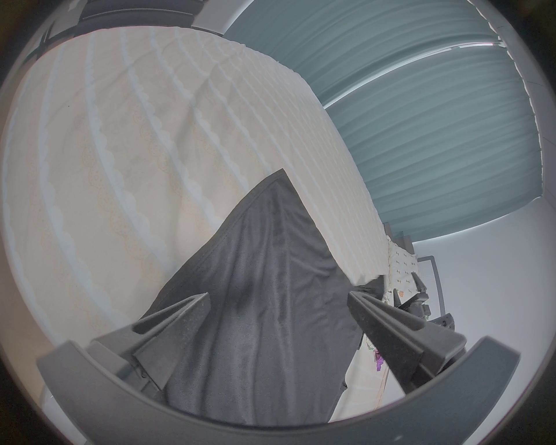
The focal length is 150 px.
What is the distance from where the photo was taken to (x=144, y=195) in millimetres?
126

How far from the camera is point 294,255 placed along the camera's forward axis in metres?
0.261

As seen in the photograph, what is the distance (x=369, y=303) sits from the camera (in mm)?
70

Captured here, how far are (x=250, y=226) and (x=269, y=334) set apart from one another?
159 mm

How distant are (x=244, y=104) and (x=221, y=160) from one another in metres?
0.190

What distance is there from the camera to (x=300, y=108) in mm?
538

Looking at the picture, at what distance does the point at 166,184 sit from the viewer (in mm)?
146

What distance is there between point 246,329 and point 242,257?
0.305 ft

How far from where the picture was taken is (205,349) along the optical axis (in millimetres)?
121

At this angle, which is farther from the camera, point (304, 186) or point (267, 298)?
point (304, 186)

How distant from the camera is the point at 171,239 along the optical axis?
0.454ft

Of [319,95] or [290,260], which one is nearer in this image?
[290,260]

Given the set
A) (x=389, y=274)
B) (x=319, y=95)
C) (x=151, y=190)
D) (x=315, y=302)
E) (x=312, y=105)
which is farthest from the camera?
(x=319, y=95)

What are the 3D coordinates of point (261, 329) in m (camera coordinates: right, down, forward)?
(-0.022, 0.146, 0.178)

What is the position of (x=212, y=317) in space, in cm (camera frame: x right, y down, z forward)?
(-7.1, 10.4, 14.0)

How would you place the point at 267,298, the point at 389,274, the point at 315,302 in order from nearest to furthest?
the point at 267,298 → the point at 315,302 → the point at 389,274

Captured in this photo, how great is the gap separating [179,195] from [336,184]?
530mm

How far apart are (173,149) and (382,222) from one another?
1.952 metres

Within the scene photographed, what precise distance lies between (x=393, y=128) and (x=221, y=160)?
154.1 centimetres

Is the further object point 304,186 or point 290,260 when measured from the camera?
point 304,186

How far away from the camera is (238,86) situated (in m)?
0.285

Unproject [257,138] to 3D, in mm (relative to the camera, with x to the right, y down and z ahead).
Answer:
(-42, -172, 281)

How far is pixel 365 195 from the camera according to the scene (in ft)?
3.186
